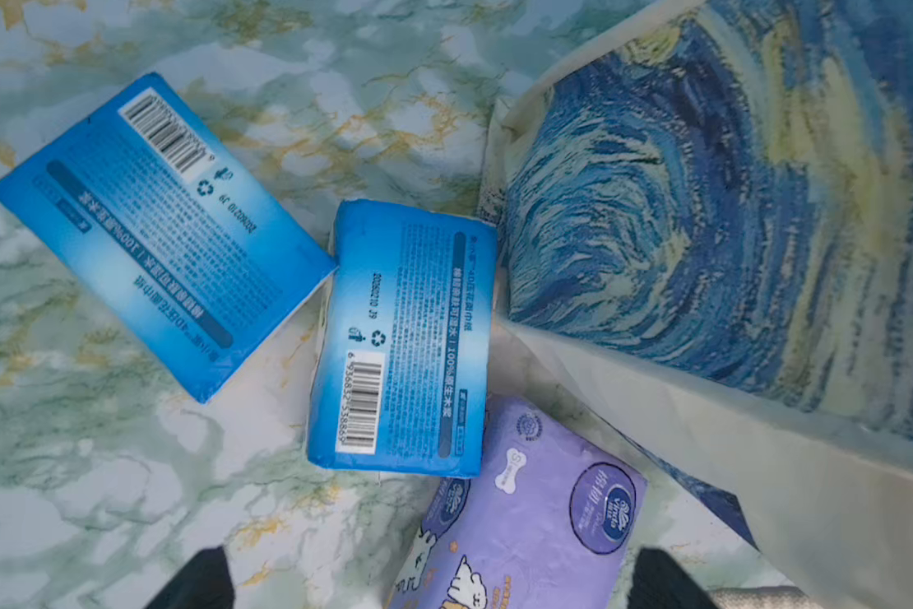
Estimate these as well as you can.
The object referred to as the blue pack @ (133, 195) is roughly 13 centimetres long.
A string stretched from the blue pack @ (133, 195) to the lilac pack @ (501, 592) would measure 27 centimetres.
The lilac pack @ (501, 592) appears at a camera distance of 29 centimetres.
